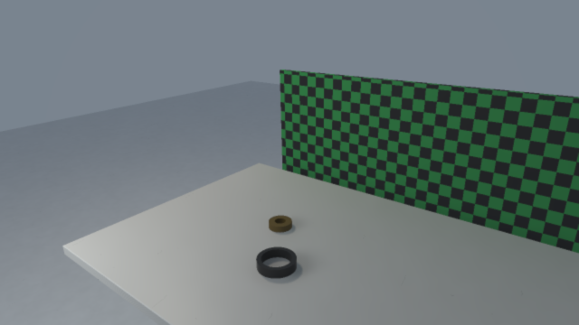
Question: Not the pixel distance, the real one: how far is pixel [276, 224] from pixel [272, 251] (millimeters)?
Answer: 139

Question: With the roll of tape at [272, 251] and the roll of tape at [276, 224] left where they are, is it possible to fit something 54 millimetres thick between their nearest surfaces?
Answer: yes

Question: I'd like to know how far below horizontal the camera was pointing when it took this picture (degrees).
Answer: 21

